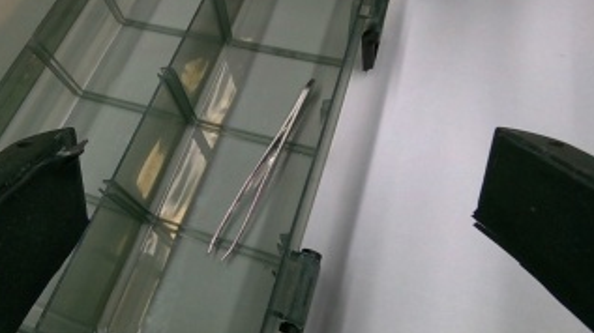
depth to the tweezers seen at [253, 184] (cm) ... 17
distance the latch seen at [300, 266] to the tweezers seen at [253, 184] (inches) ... 2
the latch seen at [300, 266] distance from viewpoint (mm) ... 125
